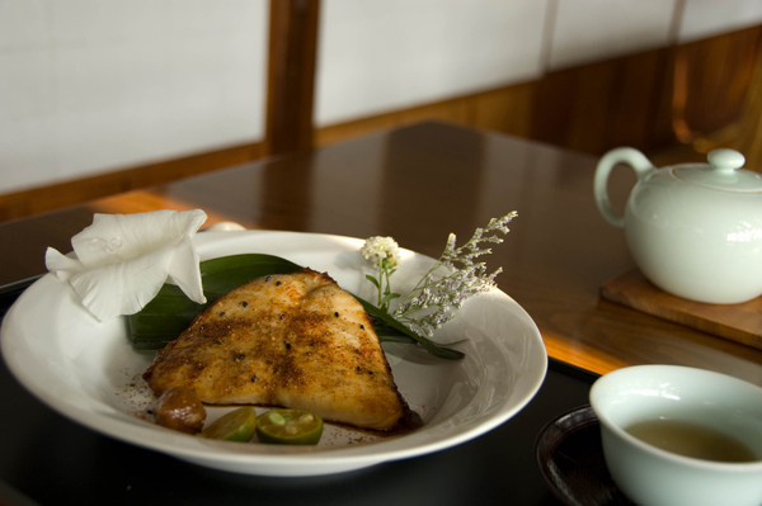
* **distance the teapot handle at 606,171 to the white flower petal at 131,260:** 331 millimetres
* **object length the lime slice at 288,428:** 28 millimetres
* **the white flower petal at 131,260 camera range:** 603 millimetres
* **the small white blossom sprig at 438,278 width:** 53 millimetres
* **distance between the grilled fish fillet at 286,353 and the lime slice at 288,428:** 56 millimetres
